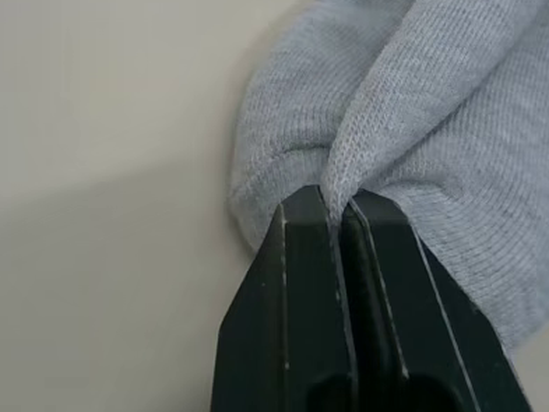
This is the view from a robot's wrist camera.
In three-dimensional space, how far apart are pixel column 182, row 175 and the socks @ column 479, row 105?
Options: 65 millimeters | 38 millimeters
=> 65 millimeters
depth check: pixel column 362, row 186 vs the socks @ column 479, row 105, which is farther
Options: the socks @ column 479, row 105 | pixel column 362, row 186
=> the socks @ column 479, row 105
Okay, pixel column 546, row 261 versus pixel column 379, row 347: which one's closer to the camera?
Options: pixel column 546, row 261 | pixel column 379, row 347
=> pixel column 379, row 347
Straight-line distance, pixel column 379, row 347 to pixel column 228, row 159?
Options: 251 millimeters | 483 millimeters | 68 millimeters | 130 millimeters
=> 68 millimeters
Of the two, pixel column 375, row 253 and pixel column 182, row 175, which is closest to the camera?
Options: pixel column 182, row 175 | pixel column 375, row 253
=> pixel column 375, row 253
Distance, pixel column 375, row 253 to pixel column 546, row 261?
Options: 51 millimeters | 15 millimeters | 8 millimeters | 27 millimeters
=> 51 millimeters
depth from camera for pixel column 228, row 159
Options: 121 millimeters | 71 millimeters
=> 121 millimeters
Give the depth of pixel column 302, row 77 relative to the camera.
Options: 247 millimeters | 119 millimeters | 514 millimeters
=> 119 millimeters
